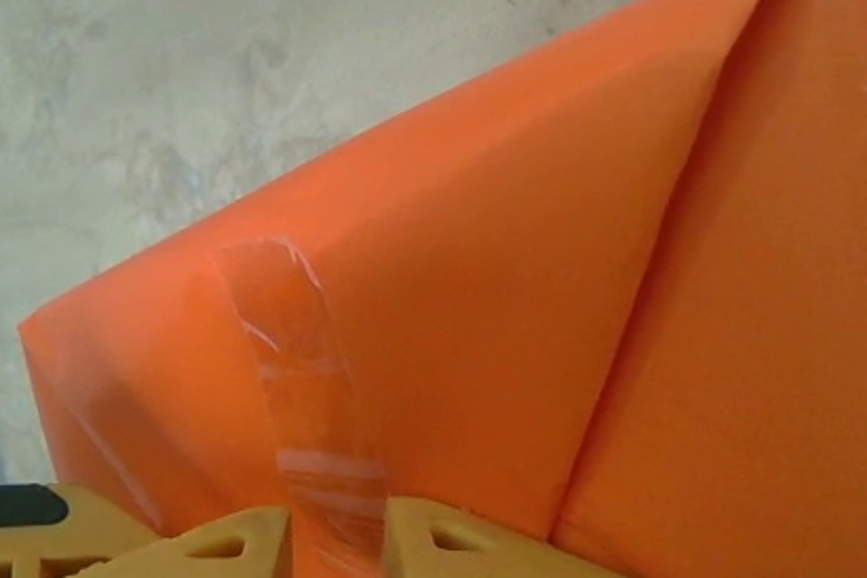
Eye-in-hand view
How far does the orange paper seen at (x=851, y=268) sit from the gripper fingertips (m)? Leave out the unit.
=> 0.060
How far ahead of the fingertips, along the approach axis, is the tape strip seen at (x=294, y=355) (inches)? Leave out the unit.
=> 0.4
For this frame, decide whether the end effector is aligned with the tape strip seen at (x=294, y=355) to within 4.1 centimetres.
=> Yes
